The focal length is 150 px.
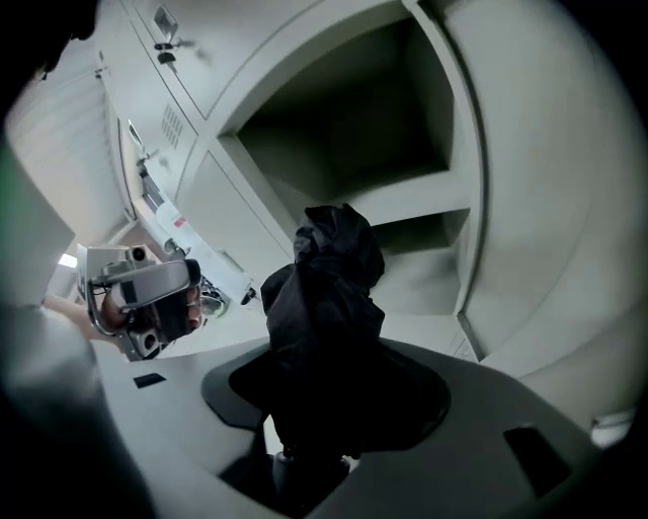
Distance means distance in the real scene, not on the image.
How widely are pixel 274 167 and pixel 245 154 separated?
0.059 metres

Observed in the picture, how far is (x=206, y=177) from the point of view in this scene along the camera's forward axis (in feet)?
0.613

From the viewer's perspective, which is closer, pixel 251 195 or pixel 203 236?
pixel 251 195

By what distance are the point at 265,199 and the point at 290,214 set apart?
0.140ft

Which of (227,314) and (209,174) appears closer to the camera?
(209,174)

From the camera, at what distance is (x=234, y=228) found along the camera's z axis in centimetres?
25.7

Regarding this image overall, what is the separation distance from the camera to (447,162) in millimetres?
198

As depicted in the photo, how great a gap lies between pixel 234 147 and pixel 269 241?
0.491ft

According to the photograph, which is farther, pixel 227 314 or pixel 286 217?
pixel 227 314

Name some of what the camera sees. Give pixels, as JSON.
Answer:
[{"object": "inner shelf", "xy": [425, 203]}, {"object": "folded black umbrella", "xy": [330, 304]}, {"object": "open bottom locker", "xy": [376, 131]}]

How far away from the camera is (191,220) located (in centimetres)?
30.1

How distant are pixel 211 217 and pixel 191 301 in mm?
211

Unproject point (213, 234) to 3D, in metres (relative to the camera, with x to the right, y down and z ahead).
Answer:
(-0.258, -0.055, 0.308)

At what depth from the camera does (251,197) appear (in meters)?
0.190

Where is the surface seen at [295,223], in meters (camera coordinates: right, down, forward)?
(-0.045, -0.054, 0.230)

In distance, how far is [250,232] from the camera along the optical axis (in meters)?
0.249

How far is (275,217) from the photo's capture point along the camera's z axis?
0.209m

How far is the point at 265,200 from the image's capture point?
0.641 ft
